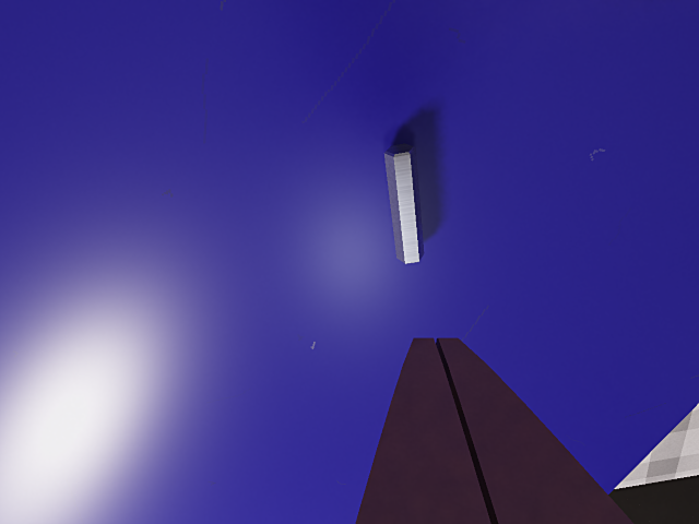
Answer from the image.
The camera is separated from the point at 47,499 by 20 cm.
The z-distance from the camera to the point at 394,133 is 12 cm.
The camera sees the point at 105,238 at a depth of 13 cm.
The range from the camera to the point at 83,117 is 11 cm.
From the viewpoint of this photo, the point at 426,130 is 12 cm away.
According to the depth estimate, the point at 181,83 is 11 cm from the camera.
